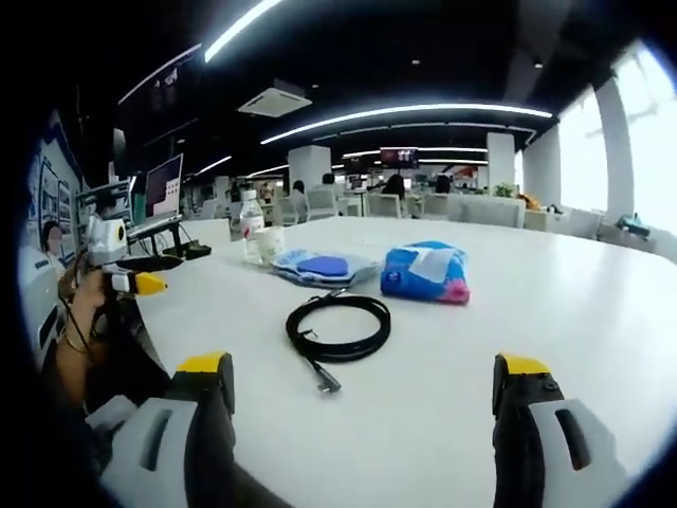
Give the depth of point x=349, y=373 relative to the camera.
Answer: 19 cm.
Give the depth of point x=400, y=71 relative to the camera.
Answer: 228 cm.
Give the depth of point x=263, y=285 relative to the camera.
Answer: 40 cm.
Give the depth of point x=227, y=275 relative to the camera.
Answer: 46 cm.
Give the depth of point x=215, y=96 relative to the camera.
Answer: 220 cm.
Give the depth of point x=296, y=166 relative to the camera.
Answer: 486 cm.
